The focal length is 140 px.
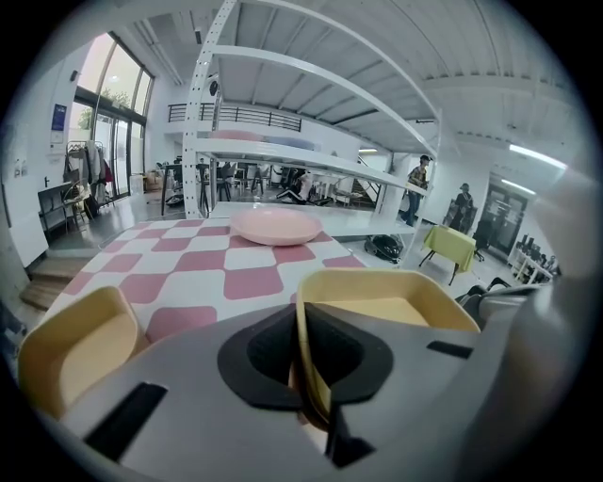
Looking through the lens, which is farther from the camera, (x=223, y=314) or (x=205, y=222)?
(x=205, y=222)

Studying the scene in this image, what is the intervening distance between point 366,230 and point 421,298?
942 mm

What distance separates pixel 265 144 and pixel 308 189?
271.0 cm

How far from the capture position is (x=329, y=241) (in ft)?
1.194

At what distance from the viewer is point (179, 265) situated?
0.653ft

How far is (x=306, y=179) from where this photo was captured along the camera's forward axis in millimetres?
3021

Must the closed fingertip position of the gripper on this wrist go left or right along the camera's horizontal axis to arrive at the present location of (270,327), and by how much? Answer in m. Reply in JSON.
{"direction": "left", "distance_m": 0.024}

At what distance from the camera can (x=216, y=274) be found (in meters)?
0.199

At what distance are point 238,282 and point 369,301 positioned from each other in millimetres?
176

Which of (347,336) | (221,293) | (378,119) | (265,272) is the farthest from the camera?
(378,119)

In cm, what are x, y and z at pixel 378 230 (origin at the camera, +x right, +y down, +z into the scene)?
(64.1, -4.4, 107.1)

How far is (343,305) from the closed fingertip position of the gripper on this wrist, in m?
0.051

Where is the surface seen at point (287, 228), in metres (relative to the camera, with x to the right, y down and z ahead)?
(-0.034, -0.021, 0.397)

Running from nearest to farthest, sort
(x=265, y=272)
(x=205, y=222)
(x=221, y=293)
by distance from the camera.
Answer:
(x=221, y=293)
(x=265, y=272)
(x=205, y=222)

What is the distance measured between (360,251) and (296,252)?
61.29 inches

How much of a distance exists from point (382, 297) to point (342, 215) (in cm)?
116.9

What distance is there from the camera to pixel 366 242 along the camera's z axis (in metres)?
1.667

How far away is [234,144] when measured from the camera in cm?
44.7

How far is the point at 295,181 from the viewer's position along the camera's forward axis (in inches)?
125.07

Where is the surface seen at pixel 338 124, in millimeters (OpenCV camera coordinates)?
(350, -998, 1060)

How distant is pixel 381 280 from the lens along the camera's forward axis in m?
0.140

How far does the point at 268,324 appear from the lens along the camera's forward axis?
0.073 meters

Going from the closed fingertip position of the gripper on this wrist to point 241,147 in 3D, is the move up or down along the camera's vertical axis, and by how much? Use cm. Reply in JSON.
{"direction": "up", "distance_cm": 38.7}

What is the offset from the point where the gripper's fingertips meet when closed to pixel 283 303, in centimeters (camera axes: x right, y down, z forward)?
(-2.9, 3.4, 6.0)

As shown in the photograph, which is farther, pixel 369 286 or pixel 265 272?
pixel 265 272

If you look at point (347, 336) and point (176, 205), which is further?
point (176, 205)

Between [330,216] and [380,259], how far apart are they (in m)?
0.917
